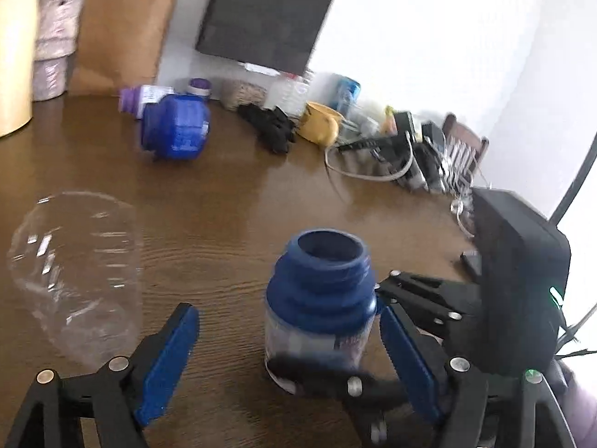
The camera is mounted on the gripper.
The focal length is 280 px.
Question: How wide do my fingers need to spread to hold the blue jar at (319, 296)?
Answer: 59 mm.

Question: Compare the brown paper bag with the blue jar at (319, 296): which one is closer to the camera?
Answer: The blue jar.

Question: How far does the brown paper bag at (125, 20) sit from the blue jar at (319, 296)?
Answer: 626 mm.

